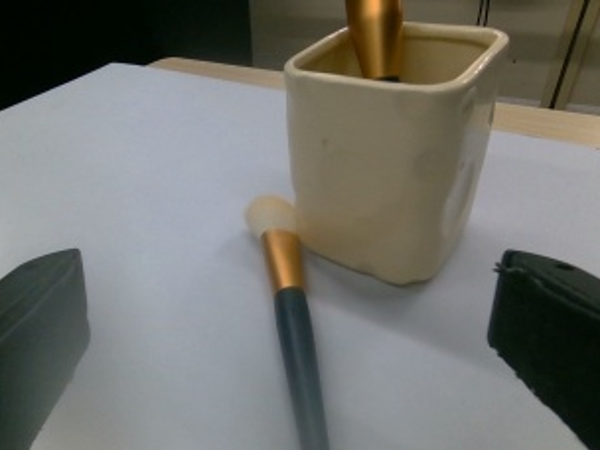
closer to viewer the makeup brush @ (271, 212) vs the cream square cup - The cream square cup
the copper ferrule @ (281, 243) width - 1.7 centimeters
